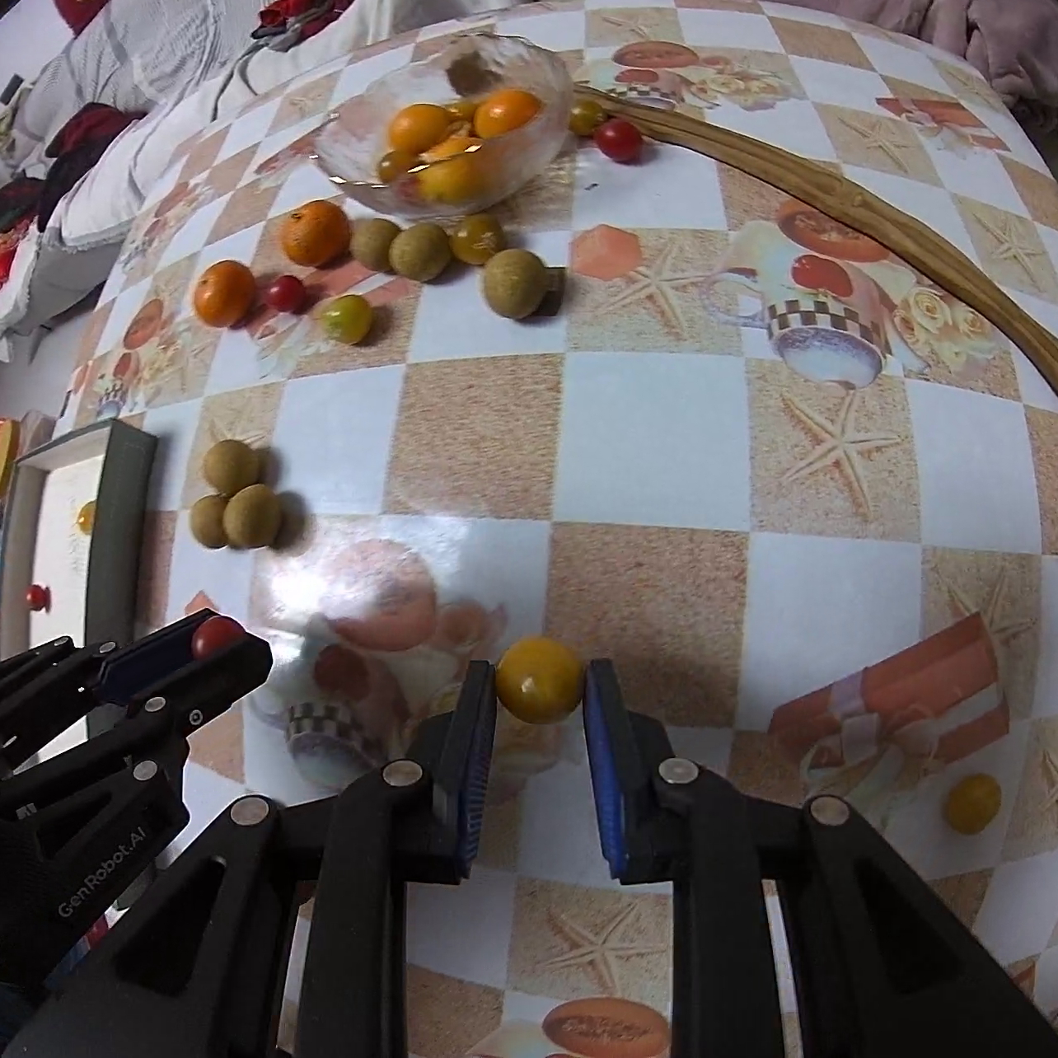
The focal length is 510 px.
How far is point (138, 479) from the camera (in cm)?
21.8
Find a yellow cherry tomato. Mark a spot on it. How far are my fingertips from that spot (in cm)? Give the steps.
Where the fingertips would meet: pixel (540, 688), depth: about 12.9 cm
Yellow cherry tomato: pixel (539, 680), depth: about 11.1 cm
Forward = object depth - fingertip depth = 11.1 - 12.9 = -1.8 cm
Right of the fingertips: about 0.0 cm
Down from the fingertips: about -0.7 cm
Straight-line distance = sqrt(forward^2 + right^2 + down^2) = sqrt((-1.8)^2 + 0.0^2 + (-0.7)^2) = 1.9 cm
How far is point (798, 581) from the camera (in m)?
0.150
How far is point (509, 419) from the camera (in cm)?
18.1
